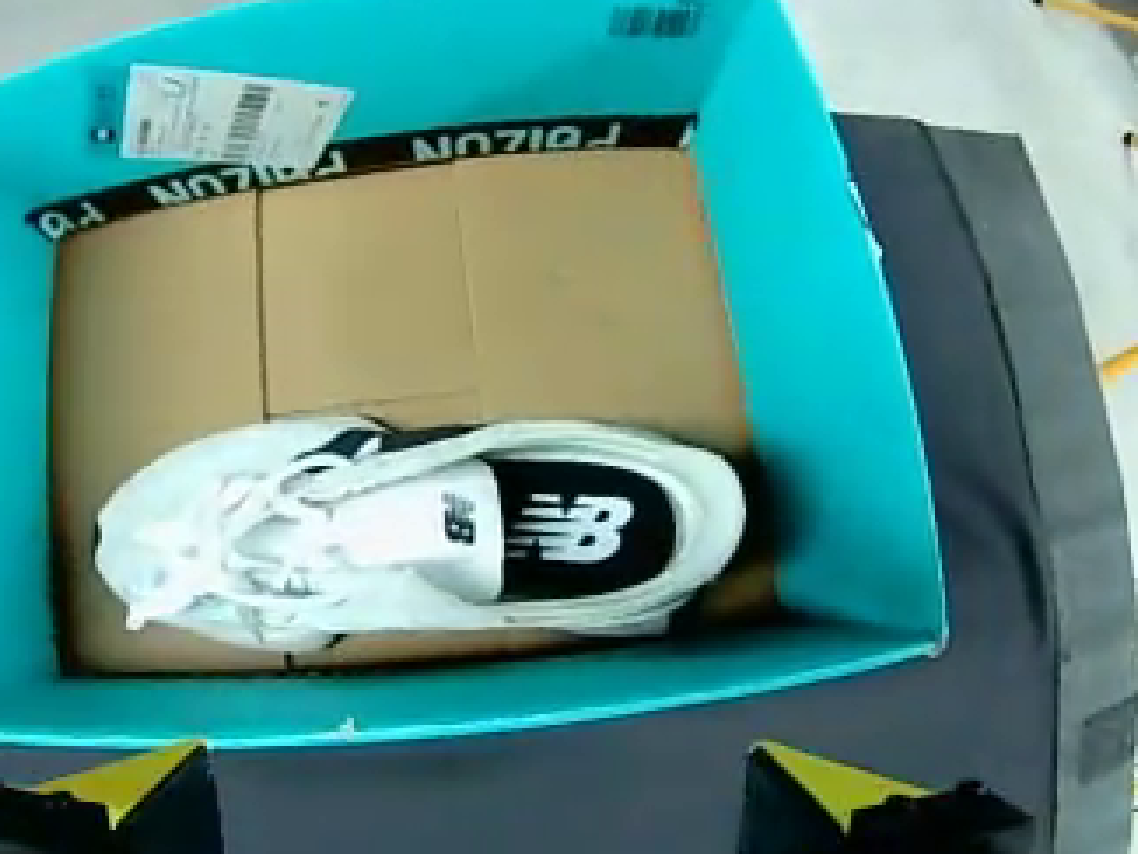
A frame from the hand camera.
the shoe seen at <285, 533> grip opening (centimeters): 8
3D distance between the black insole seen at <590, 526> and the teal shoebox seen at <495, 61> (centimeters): 22
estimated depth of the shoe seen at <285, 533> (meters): 0.29
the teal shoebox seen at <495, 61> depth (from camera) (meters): 0.30
